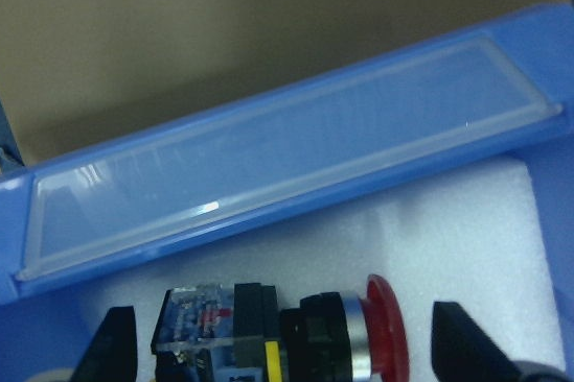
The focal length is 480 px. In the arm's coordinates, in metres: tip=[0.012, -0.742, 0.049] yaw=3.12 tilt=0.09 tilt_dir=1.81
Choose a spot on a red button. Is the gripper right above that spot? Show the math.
Red button: at (380, 345)
Spot straight below the gripper: (279, 316)
Error right in the image ≈ 0.029 m
Error up in the image ≈ -0.002 m
Image right, in the arm's axes = (cos(yaw), sin(yaw)) = (cos(3.12), sin(3.12)) = (-1.000, 0.022)
Image up, in the arm's axes = (-sin(yaw), cos(yaw)) = (-0.022, -1.000)
Move = error right * image right + error up * image up = 0.029 * (-1.000, 0.022) + (-0.002) * (-0.022, -1.000) = (-0.029, 0.003) m
Target = tip + move = (0.012, -0.742) + (-0.029, 0.003) = (-0.017, -0.739) m
Distance to move = sqrt((-0.029)^2 + 0.003^2) = 0.029 m
Lined up (within 0.02 m)? 0.029 >= 0.02, so no
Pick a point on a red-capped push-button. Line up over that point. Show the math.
Red-capped push-button: at (323, 350)
Spot straight below the gripper: (279, 316)
Error right in the image ≈ 0.012 m
Error up in the image ≈ -0.004 m
Image right, in the arm's axes = (cos(yaw), sin(yaw)) = (cos(3.12), sin(3.12)) = (-1.000, 0.022)
Image up, in the arm's axes = (-sin(yaw), cos(yaw)) = (-0.022, -1.000)
Move = error right * image right + error up * image up = 0.012 * (-1.000, 0.022) + (-0.004) * (-0.022, -1.000) = (-0.012, 0.004) m
Target = tip + move = (0.012, -0.742) + (-0.012, 0.004) = (0.000, -0.738) m
Distance to move = sqrt((-0.012)^2 + 0.004^2) = 0.013 m
Already lined up (within 0.02 m)? 0.013 < 0.02, so yes
